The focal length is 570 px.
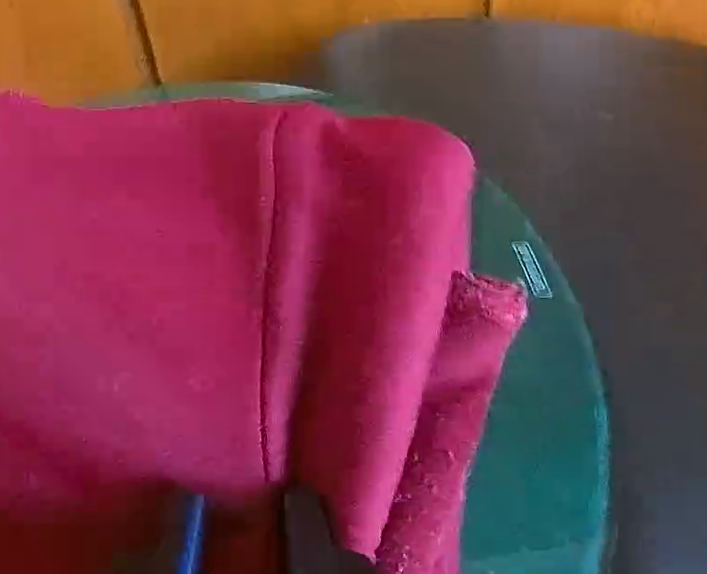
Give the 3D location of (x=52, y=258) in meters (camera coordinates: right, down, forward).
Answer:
(-0.071, -0.008, 0.122)

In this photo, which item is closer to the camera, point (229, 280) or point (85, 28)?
point (229, 280)

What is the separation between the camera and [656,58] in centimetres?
41.3

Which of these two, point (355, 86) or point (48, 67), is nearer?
point (355, 86)

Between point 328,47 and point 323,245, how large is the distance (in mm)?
308

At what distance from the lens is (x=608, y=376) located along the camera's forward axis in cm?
18.8

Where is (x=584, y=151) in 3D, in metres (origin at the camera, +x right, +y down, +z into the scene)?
(0.130, -0.077, 0.292)

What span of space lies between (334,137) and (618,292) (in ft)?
0.462

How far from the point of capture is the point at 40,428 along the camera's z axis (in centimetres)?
10.8

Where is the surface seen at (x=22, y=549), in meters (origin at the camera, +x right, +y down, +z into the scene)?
(-0.069, 0.056, 0.096)

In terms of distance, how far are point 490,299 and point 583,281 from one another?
0.109 m

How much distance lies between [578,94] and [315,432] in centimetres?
32.3

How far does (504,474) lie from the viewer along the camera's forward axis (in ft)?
0.527

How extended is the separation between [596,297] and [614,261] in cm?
2.7

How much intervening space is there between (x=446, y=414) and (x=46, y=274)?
100mm

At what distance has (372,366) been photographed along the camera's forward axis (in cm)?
11.4

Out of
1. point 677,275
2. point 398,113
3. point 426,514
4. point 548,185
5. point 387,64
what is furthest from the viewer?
point 387,64

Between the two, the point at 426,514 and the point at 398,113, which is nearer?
the point at 426,514

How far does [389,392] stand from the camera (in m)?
0.112

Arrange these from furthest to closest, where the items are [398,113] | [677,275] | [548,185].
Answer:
[398,113] → [548,185] → [677,275]

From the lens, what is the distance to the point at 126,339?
116 mm

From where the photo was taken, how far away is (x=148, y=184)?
0.447 ft

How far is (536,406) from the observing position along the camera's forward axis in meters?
0.177
